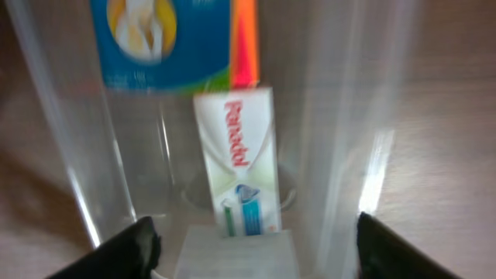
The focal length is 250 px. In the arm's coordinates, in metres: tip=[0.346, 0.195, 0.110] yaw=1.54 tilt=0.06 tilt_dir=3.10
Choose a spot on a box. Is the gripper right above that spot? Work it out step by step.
Box: at (235, 118)
Going straight down, the gripper lands at: (246, 142)
Gap right in the image ≈ -0.008 m
Gap up in the image ≈ 0.017 m
Image right, in the arm's axes = (cos(yaw), sin(yaw)) = (cos(1.54), sin(1.54)) = (0.031, 1.000)
Image up, in the arm's axes = (-sin(yaw), cos(yaw)) = (-1.000, 0.031)
Move = gap right * image right + gap up * image up = -0.008 * (0.031, 1.000) + 0.017 * (-1.000, 0.031) = (-0.017, -0.007) m
New position = tip + move = (0.346, 0.195) + (-0.017, -0.007) = (0.329, 0.188) m
Distance to move = sqrt((-0.017)^2 + (-0.007)^2) = 0.018 m
Lined up (within 0.02 m)? 0.018 < 0.02, so yes
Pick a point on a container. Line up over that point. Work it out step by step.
Container: at (335, 43)
Going straight down, the gripper lands at: (246, 142)
Gap right in the image ≈ 0.064 m
Gap up in the image ≈ 0.065 m
Image right, in the arm's axes = (cos(yaw), sin(yaw)) = (cos(1.54), sin(1.54)) = (0.031, 1.000)
Image up, in the arm's axes = (-sin(yaw), cos(yaw)) = (-1.000, 0.031)
Move = gap right * image right + gap up * image up = 0.064 * (0.031, 1.000) + 0.065 * (-1.000, 0.031) = (-0.063, 0.066) m
New position = tip + move = (0.346, 0.195) + (-0.063, 0.066) = (0.283, 0.261) m
Distance to move = sqrt((-0.063)^2 + 0.066^2) = 0.091 m
Lined up before the move (within 0.02 m)? 0.091 >= 0.02, so no
